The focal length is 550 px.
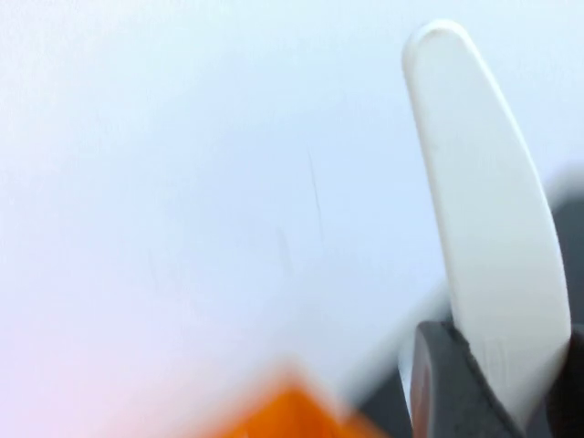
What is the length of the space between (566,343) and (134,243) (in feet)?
0.96

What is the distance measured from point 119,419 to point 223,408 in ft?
0.23

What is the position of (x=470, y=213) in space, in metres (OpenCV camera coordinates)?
(0.034, -0.002, 0.104)

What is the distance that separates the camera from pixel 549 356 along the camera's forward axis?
0.347ft

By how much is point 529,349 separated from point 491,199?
29mm

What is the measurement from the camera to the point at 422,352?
0.10 meters

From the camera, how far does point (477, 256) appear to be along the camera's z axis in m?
0.10

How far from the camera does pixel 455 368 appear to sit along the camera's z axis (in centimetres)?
9.0

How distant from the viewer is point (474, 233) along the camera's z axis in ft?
0.34

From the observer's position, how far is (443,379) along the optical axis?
87mm

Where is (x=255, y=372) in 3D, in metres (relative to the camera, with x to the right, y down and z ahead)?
(-0.024, 0.106, 0.401)

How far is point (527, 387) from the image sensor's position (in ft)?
0.35

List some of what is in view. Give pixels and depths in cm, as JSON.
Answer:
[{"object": "utensil", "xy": [483, 209], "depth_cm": 10.4}]

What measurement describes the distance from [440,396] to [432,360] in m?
0.01

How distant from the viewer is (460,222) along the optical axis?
0.10 metres
